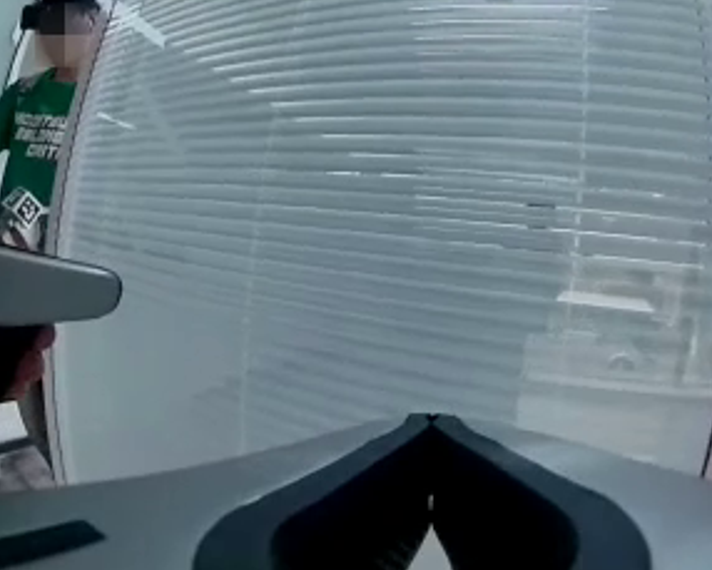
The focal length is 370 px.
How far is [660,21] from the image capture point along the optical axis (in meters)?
0.23

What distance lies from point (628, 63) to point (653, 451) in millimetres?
369

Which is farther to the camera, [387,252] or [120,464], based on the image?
[120,464]

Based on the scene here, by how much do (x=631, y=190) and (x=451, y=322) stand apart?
20.6 cm

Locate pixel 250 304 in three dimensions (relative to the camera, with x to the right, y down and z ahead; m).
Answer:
(-0.125, 0.025, 0.452)

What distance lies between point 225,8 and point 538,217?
21.28 inches

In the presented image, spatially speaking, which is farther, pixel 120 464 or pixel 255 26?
pixel 120 464

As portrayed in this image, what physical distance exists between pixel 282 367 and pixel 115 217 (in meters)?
0.40

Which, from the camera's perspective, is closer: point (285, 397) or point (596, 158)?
point (596, 158)

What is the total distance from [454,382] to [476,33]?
0.35 m

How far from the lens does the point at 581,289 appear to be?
0.961 ft

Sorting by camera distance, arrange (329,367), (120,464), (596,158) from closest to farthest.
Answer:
(596,158) → (329,367) → (120,464)

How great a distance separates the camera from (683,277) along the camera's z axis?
0.824 feet

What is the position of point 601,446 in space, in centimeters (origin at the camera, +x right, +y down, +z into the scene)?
(21.5, 15.6, 28.9)

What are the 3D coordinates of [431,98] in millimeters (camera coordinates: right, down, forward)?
(73, -189, 345)

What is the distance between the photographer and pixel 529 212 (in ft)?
1.02

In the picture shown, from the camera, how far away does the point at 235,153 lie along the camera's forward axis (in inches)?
18.09

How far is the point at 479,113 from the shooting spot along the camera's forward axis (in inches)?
12.77

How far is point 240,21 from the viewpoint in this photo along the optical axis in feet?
1.51

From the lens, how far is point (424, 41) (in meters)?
0.34

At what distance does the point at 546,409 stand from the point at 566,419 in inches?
0.81

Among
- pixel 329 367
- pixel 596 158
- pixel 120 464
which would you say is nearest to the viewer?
pixel 596 158

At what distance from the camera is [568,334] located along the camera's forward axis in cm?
30.0
